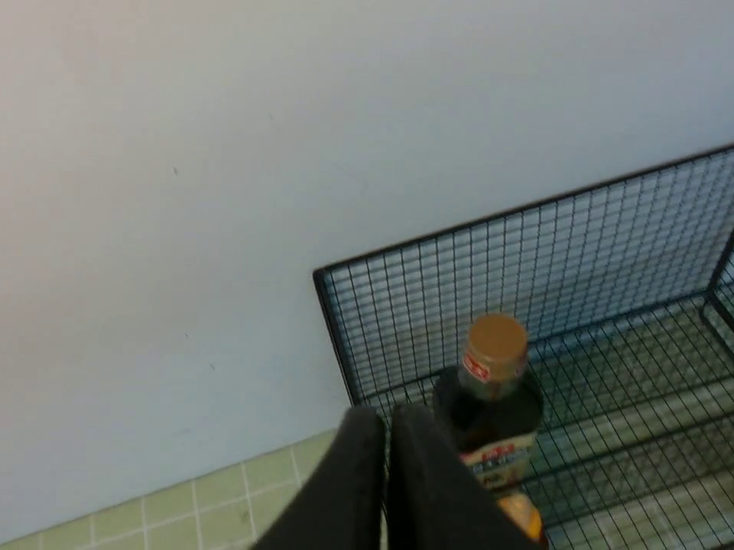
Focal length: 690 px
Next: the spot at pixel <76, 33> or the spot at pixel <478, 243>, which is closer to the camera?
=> the spot at pixel <76, 33>
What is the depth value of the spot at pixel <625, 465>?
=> 0.599 m
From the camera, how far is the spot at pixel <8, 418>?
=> 0.492 m
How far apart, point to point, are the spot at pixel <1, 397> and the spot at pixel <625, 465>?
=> 0.496 m
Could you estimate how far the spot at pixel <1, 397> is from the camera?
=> 0.469 m
